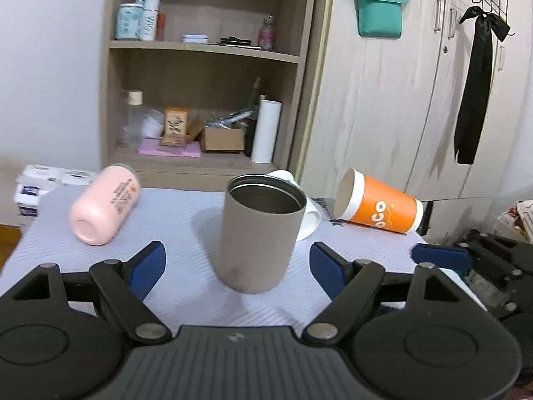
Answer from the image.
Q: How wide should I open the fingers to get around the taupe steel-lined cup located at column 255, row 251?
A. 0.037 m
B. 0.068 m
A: B. 0.068 m
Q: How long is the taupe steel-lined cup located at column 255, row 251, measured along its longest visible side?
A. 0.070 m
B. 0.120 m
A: B. 0.120 m
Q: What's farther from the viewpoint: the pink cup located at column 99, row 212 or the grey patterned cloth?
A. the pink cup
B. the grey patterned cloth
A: B. the grey patterned cloth
